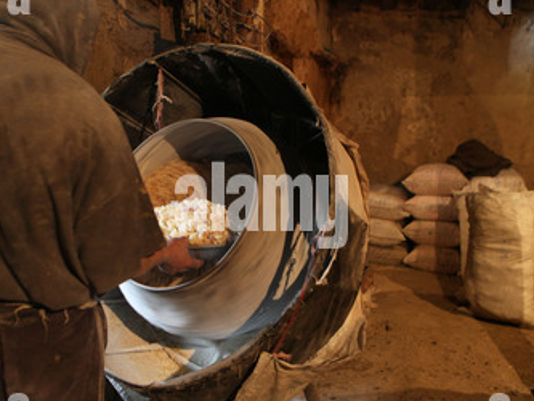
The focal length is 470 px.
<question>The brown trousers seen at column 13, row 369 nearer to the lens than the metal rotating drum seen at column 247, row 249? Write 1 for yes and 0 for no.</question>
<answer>1</answer>
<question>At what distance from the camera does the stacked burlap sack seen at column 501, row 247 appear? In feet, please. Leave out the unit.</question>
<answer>8.5</answer>
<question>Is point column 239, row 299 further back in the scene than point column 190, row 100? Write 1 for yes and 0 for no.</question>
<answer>0</answer>
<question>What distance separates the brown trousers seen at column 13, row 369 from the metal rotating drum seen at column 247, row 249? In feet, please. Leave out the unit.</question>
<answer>2.5</answer>
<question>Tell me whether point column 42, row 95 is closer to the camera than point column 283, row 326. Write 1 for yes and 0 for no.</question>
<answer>1</answer>
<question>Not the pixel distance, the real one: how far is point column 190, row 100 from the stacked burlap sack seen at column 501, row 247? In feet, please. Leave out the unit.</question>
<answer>6.0</answer>
